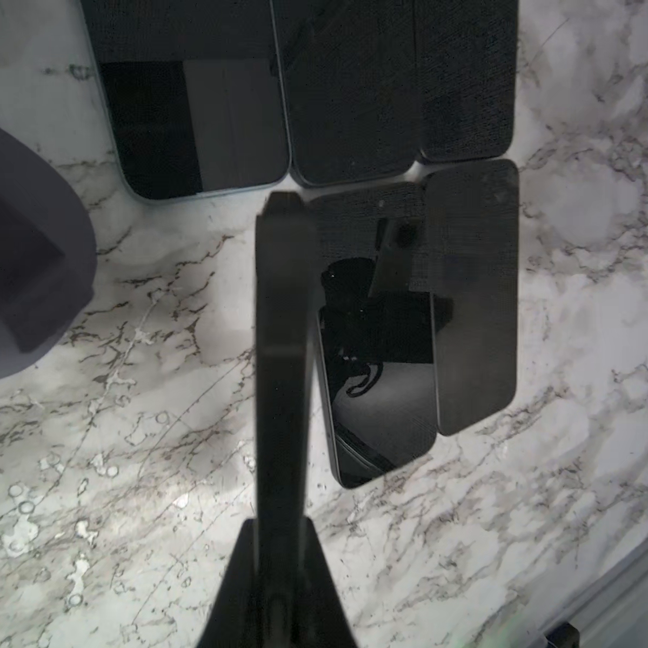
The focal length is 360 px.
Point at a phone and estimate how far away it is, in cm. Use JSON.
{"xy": [185, 59], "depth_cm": 13.4}
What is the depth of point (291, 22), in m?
0.15
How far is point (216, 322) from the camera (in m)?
0.16
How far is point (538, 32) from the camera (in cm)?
21.2
